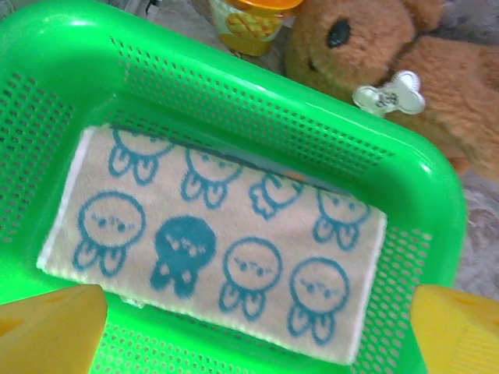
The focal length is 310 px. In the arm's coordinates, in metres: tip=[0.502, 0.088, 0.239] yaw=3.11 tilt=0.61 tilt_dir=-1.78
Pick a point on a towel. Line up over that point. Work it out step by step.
Towel: pixel (181, 229)
Where the gripper would land: (232, 260)
Offset right in the image ≈ -0.043 m
Offset up in the image ≈ 0.026 m
Image right, in the arm's axes = (cos(yaw), sin(yaw)) = (cos(3.11), sin(3.11)) = (-1.000, 0.032)
Image up, in the arm's axes = (-sin(yaw), cos(yaw)) = (-0.032, -1.000)
Move = offset right * image right + offset up * image up = -0.043 * (-1.000, 0.032) + 0.026 * (-0.032, -1.000) = (0.042, -0.027) m
Goal = tip + move = (0.502, 0.088) + (0.042, -0.027) = (0.544, 0.061) m
Length of the move = sqrt(0.042^2 + (-0.027)^2) = 0.050 m
Lined up already (within 0.02 m)? 0.050 >= 0.02, so no
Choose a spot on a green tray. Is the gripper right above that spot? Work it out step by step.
Green tray: pixel (83, 64)
Where the gripper would land: (232, 260)
Offset right in the image ≈ -0.123 m
Offset up in the image ≈ 0.157 m
Image right, in the arm's axes = (cos(yaw), sin(yaw)) = (cos(3.11), sin(3.11)) = (-1.000, 0.032)
Image up, in the arm's axes = (-sin(yaw), cos(yaw)) = (-0.032, -1.000)
Move = offset right * image right + offset up * image up = -0.123 * (-1.000, 0.032) + 0.157 * (-0.032, -1.000) = (0.118, -0.161) m
Goal = tip + move = (0.502, 0.088) + (0.118, -0.161) = (0.620, -0.073) m
Length of the move = sqrt(0.118^2 + (-0.161)^2) = 0.200 m
Lined up (within 0.02 m)? 0.200 >= 0.02, so no
